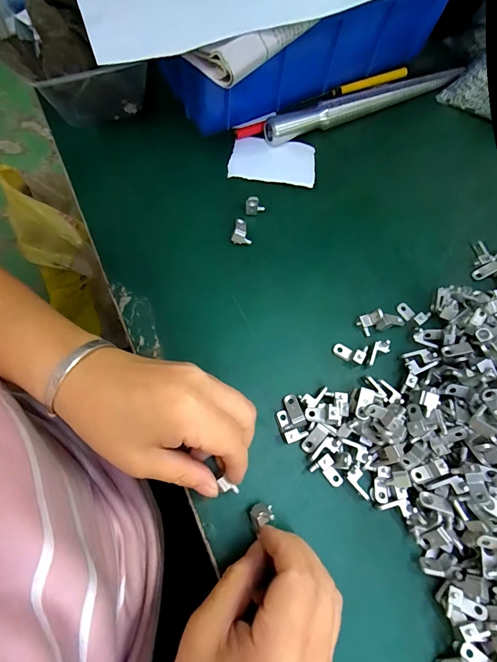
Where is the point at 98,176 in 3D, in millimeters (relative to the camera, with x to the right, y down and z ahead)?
(-142, -147, 334)

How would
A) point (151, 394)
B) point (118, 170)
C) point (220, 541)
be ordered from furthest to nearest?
1. point (118, 170)
2. point (220, 541)
3. point (151, 394)

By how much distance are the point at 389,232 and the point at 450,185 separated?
8.7 cm

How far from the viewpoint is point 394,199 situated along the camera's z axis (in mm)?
335

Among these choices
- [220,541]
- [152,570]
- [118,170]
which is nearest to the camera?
[220,541]

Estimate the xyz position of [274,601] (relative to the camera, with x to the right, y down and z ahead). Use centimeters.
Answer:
(1.3, 13.1, 17.1)

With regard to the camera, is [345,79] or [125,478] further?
[345,79]

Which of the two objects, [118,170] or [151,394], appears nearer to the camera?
[151,394]

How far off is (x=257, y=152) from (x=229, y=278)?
13.1 cm

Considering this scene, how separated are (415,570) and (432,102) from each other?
16.93 inches

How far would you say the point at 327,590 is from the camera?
0.192 m

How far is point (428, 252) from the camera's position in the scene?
0.317 metres

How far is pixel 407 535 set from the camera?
0.246 m

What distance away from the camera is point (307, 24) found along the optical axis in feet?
0.816

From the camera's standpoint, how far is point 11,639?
0.162 metres

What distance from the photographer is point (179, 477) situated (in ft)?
0.705

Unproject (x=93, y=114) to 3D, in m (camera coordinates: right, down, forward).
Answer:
(-0.142, -0.198, 0.322)

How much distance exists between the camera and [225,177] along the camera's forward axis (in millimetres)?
325

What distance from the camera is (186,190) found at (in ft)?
1.065

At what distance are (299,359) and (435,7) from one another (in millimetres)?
354

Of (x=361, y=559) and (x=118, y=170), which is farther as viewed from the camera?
(x=118, y=170)

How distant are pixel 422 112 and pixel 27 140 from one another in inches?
57.56

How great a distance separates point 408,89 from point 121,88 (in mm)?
277
